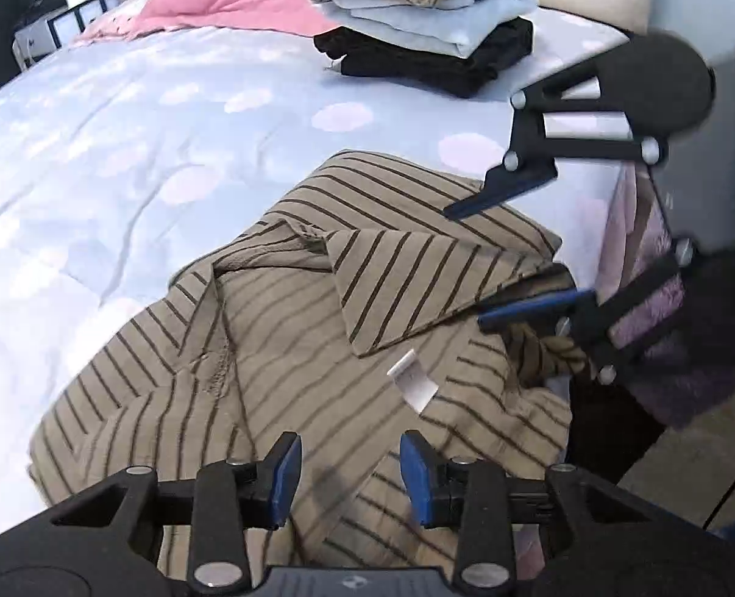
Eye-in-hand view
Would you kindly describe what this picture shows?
Two black robotic grippers with blue-tipped fingers are near a brown striped garment lying on a pale bedspread with light spots, with a stack of folded clothes behind it.
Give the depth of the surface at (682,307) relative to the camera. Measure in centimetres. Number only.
13.9
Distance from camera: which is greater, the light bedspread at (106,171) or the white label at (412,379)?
light bedspread
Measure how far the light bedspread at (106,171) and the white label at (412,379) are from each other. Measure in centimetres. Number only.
47.4
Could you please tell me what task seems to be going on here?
Folding laundry
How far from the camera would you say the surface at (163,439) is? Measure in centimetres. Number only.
18.8
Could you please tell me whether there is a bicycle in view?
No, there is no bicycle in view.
